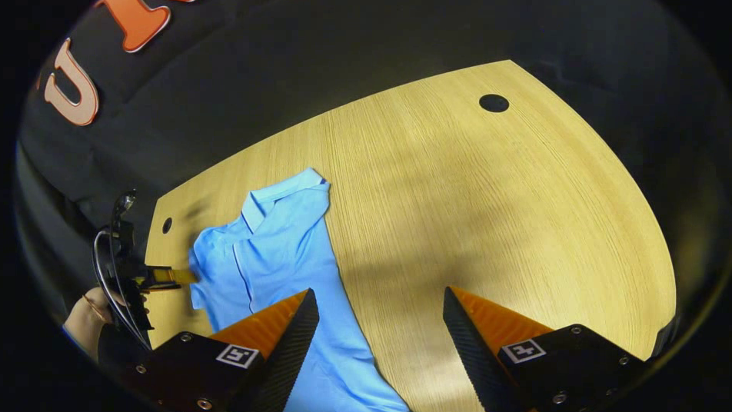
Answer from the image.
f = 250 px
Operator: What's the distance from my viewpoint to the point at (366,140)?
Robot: The point at (366,140) sits about 410 millimetres away.
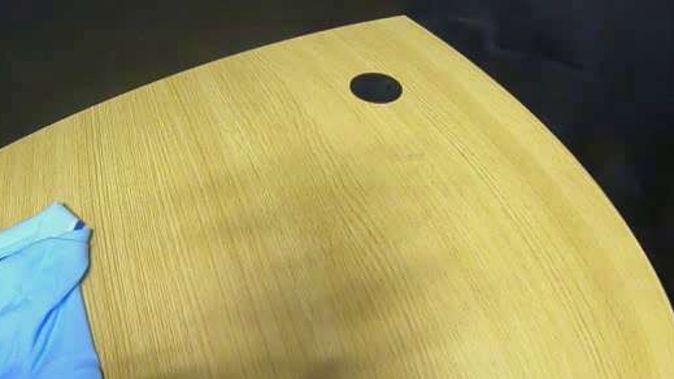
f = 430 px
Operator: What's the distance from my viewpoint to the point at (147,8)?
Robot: The point at (147,8) sits about 353 millimetres away.
